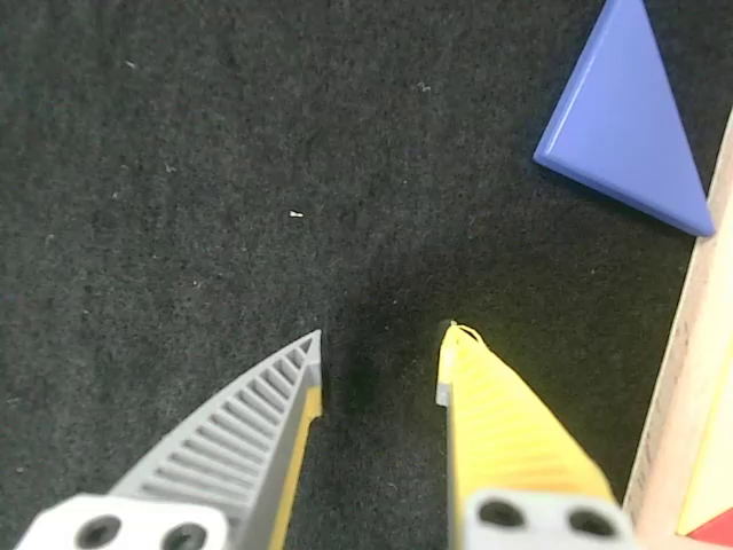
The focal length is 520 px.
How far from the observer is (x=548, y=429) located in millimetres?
98

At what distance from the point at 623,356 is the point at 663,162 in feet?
0.165

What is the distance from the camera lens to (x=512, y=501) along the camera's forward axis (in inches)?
3.06

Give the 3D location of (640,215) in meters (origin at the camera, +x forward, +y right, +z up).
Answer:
(0.134, 0.074, 0.013)

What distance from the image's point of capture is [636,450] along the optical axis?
0.455 ft

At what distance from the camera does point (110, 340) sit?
0.136 metres

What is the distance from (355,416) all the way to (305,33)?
9.9 cm

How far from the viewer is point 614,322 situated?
13.6cm

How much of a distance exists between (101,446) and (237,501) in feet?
0.264

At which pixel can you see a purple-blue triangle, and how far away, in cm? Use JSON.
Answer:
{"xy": [630, 127], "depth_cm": 12.8}

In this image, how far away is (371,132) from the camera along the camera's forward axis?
0.132 m

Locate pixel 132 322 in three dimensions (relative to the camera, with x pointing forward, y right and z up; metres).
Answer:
(0.136, -0.058, -0.014)

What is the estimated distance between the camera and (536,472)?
88mm

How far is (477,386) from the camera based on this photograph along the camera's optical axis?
0.112 metres

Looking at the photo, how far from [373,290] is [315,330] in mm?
18
